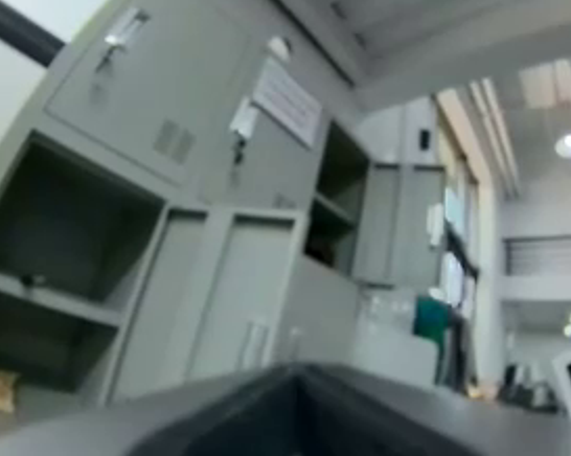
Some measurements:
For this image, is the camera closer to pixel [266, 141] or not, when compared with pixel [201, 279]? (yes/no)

No

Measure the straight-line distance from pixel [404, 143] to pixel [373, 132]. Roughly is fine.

0.5 meters

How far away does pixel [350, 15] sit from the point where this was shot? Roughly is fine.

1.6 meters

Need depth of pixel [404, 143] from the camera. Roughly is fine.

2.4 meters

